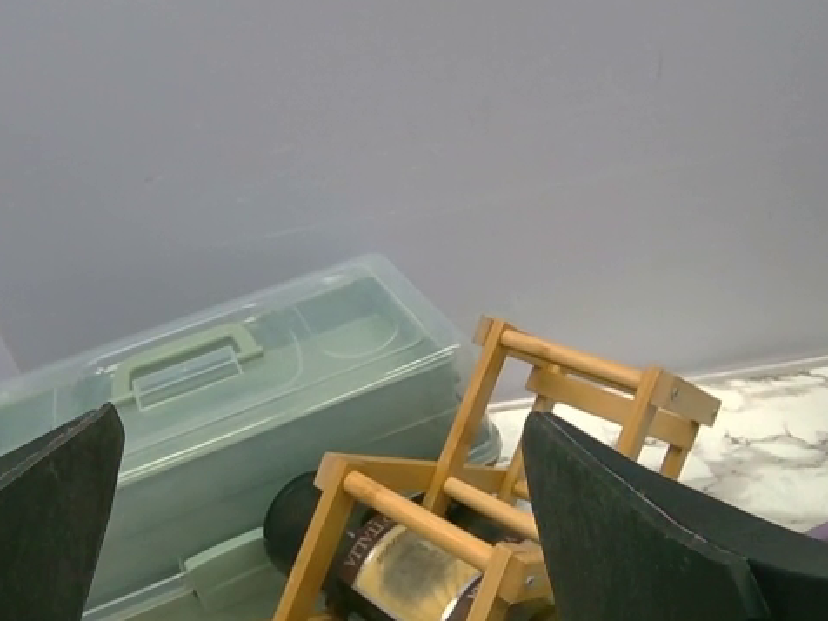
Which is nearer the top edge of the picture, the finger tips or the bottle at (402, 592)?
The finger tips
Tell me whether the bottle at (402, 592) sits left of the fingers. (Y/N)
N
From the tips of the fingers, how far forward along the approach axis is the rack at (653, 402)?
13.4 cm
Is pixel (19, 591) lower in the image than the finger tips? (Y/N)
Y
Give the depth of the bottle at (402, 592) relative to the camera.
36.5 cm
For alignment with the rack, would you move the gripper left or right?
Right
